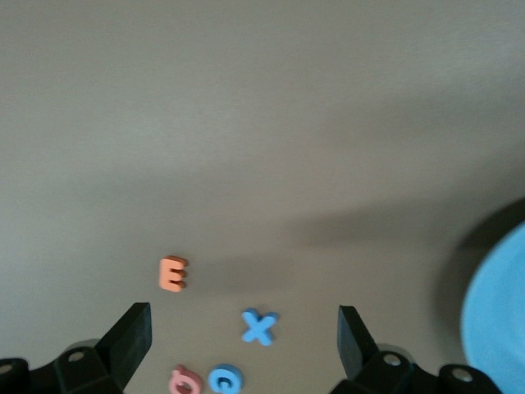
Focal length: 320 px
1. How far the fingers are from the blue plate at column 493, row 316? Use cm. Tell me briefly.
roughly 20.8 cm
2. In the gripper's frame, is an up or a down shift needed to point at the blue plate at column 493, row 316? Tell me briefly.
Move down.
